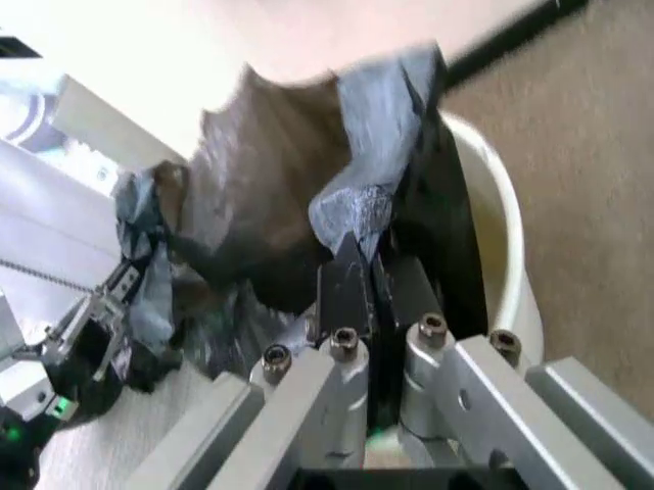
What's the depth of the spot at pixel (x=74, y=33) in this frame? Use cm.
59.7 centimeters
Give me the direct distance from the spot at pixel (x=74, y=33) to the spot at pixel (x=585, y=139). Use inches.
33.8 inches
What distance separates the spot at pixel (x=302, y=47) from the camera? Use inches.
23.8 inches
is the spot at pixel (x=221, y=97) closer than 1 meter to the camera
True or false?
true
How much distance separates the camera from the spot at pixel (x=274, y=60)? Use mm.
625 millimeters
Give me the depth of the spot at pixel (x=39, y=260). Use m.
1.005 meters
